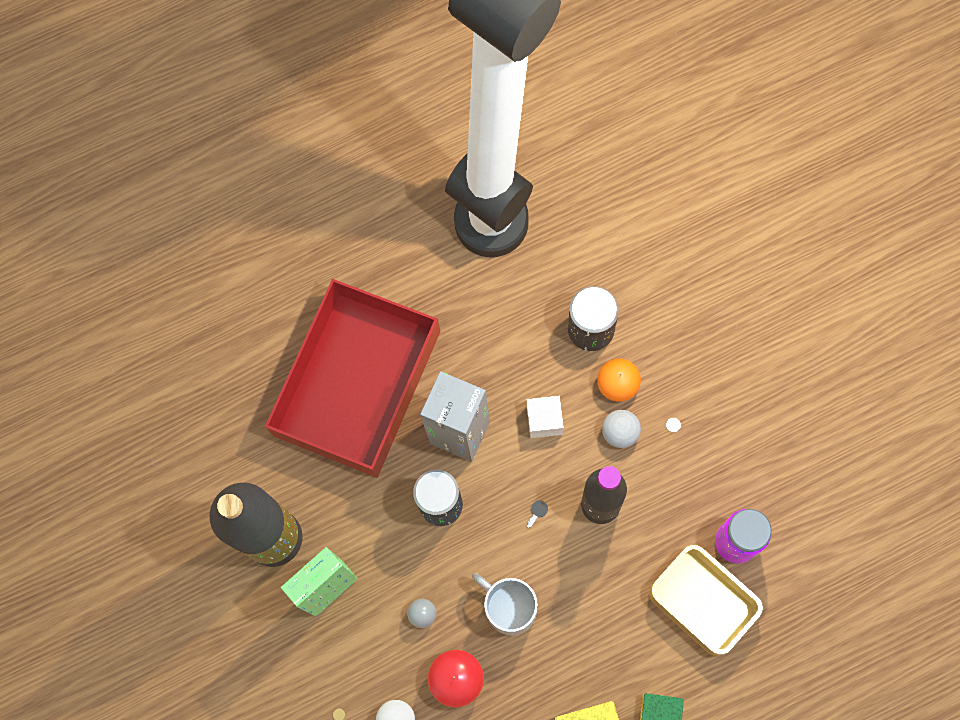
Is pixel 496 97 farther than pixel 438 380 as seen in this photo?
No

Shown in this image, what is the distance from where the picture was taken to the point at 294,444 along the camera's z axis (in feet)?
6.682

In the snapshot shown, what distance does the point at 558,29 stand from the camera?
221.6 centimetres

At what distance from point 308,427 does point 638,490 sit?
52.0cm

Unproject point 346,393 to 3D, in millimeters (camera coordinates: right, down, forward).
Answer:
(-209, 53, 2056)

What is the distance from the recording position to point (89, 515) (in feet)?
6.635

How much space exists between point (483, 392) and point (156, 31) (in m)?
0.918

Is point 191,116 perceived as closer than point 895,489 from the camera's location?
No

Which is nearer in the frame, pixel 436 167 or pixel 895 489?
pixel 895 489

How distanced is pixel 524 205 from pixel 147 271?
2.049ft

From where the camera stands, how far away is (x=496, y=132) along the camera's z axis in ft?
5.788

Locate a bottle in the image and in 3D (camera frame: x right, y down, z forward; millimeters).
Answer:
[603,495], at (172, 189, 1825)

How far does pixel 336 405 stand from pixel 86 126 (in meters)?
0.653

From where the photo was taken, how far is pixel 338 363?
6.790 ft

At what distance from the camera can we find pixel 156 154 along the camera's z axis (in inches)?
85.88

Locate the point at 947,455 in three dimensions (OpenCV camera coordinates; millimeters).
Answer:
(712, 146, 1998)

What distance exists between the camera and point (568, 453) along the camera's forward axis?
202.1 cm

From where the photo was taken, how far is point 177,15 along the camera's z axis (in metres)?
2.250
